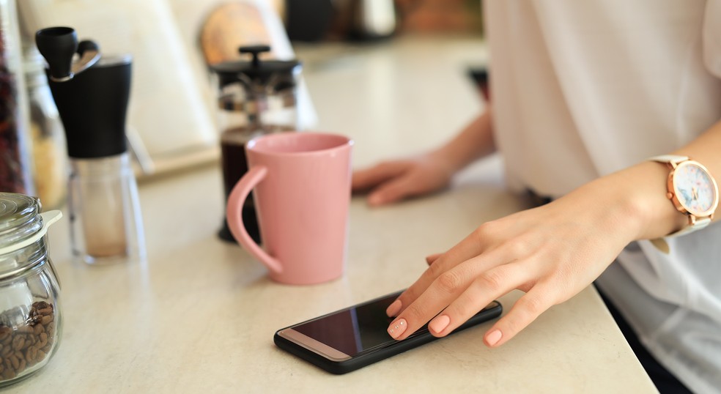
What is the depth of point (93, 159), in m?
0.68
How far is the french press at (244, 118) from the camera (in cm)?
75.5
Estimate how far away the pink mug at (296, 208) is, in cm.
64.1
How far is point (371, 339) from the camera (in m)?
0.54
